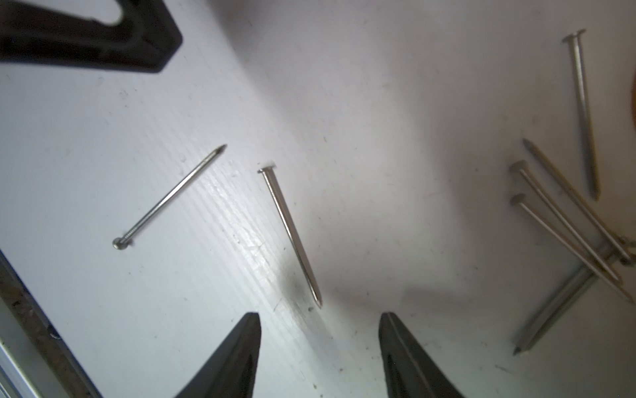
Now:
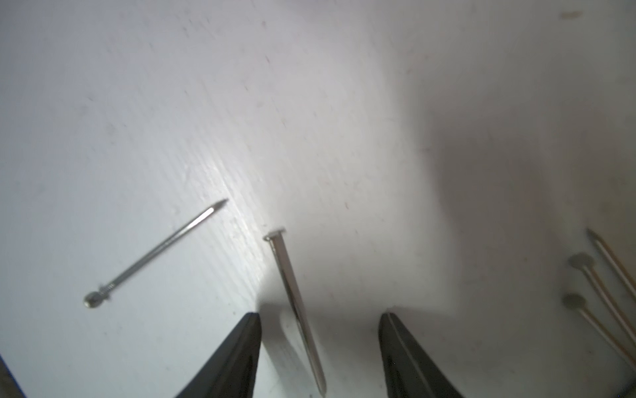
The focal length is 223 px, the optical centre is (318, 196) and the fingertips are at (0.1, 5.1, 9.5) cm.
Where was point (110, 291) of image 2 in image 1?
[132, 235]
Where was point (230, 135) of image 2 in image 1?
[224, 89]
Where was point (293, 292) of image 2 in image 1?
[285, 214]
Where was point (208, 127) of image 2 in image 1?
[205, 84]
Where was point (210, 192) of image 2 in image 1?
[211, 140]
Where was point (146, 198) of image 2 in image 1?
[158, 151]
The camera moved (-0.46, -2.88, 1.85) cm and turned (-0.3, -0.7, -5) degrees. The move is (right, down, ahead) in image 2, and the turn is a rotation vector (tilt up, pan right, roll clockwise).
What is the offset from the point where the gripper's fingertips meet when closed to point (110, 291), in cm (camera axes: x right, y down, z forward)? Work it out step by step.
In image 1: (132, 235)
Lens distortion: small
Corrected for the turn = (132, 235) rotated by (0.3, 0.7, 5) degrees = (134, 217)
Disparity in y = 217 − 291 = -74 px
Pixels from centre = 217 − 196 = 21 px
Depth = (focal length × move down − pixels from centre × move ahead) / disparity = (223 × (-2.88) − 21 × 1.85) / (-74) = (-642.24 − 38.85) / (-74) = -681.09 / (-74) = 9.2 cm
Right of the camera ≈ -8.6 cm
Down from the camera ≈ 3.6 cm
From the fingertips = (right, down, depth) − fingertips = (-8.6, 3.6, 9.2) − (0.1, 5.1, 9.5) = (-8.7, -1.5, -0.3) cm
Would closing now pinch that exact spot? no
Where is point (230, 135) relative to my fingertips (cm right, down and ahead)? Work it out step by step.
In image 1: (224, 89)
Lens distortion: small, but non-square pixels can throw off triangulation
Depth ≈ 8.6 cm
Right of the camera ≈ -3.4 cm
Down from the camera ≈ -2.2 cm
From the fingertips = (right, down, depth) − fingertips = (-3.4, -2.2, 8.6) − (0.1, 5.1, 9.5) = (-3.5, -7.3, -0.9) cm
Would closing now pinch that exact spot? no
